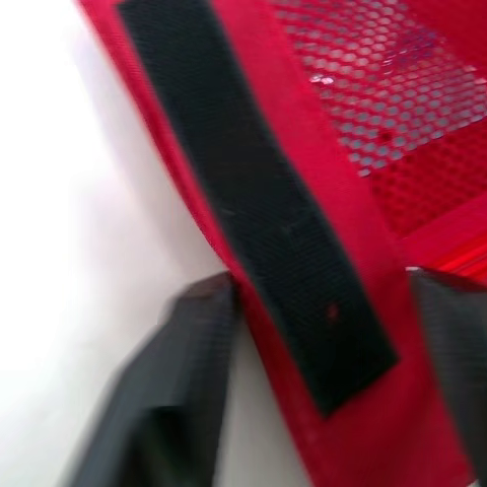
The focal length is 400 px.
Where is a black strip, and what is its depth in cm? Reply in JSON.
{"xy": [281, 237], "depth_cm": 9.0}
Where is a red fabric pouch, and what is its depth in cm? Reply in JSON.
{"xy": [441, 127], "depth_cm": 11.2}
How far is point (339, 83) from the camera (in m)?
0.109
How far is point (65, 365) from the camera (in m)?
0.092
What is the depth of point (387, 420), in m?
0.087
